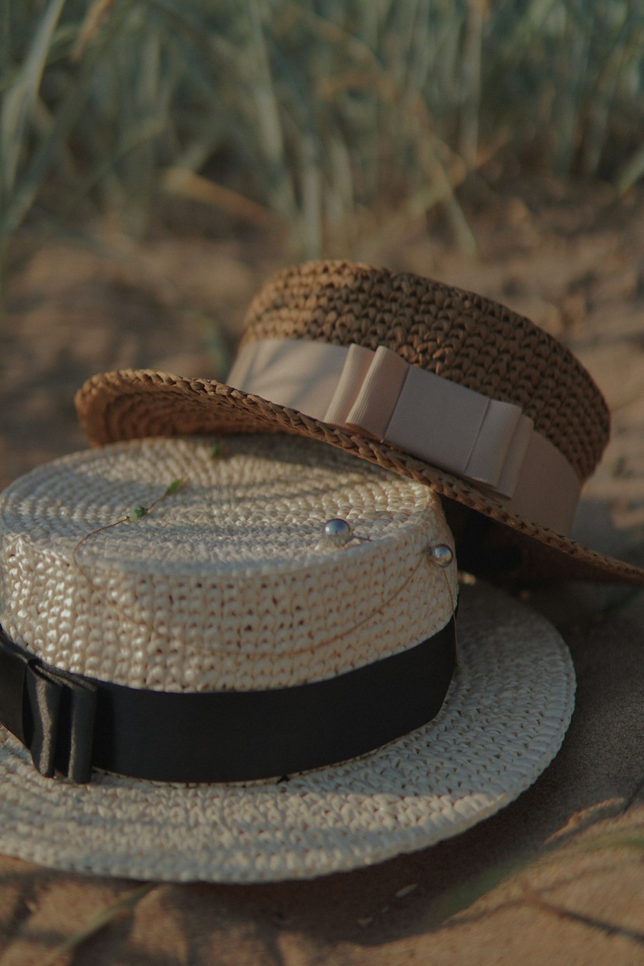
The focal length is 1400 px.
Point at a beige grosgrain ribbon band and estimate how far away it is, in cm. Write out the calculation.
Pixel: (415, 417)
Edge pixels: (244, 348), (578, 487)
Apparent size = √((578 - 244)² + (487 - 348)²) = 362 px
Actual size ≈ 17.3 cm
Distance = focal length · actual size / apparent size = 1400 · 17.3 / 362 = 66.9 cm
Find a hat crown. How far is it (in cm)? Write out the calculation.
Pixel: (442, 342)
Edge pixels: (274, 278), (607, 409)
Apparent size = √((607 - 274)² + (409 - 278)²) = 358 px
Actual size ≈ 17.7 cm
Distance = focal length · actual size / apparent size = 1400 · 17.7 / 358 = 69.2 cm
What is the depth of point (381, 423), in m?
0.653
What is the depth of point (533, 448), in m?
0.696
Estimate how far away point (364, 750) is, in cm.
63.6
